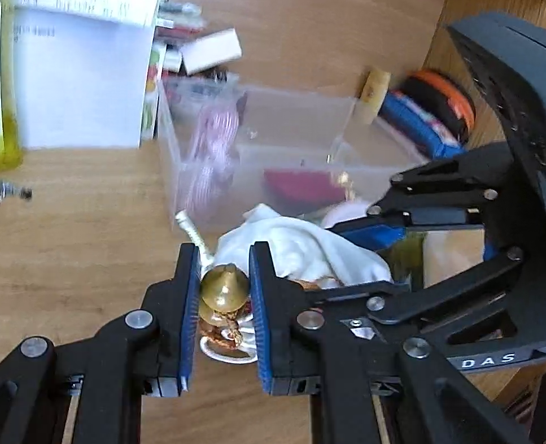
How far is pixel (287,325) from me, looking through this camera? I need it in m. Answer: 0.086 meters.
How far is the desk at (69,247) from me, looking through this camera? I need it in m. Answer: 0.218 meters.
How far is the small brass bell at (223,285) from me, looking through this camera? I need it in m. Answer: 0.119 meters.
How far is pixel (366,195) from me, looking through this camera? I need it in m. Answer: 0.310 meters.
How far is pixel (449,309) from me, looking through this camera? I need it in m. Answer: 0.114 meters.
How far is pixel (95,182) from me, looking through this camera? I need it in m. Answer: 0.277 meters.
